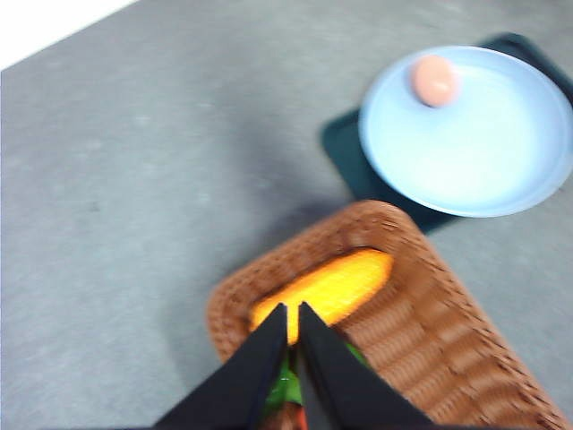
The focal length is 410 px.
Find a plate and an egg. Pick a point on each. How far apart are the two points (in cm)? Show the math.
Plate: pixel (488, 154), depth ≈ 43.6 cm
Egg: pixel (434, 80), depth ≈ 44.0 cm
Difference across the image ≈ 9.8 cm
Depth difference = 44.0 - 43.6 = 0.4 cm
Distance = sqrt(difference across the image^2 + depth difference^2) = sqrt(9.8^2 + 0.4^2) = 9.8 cm
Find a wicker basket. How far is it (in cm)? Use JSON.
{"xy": [423, 333], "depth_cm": 36.9}
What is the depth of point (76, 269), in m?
0.453
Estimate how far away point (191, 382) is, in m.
0.391
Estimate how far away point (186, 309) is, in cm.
42.0
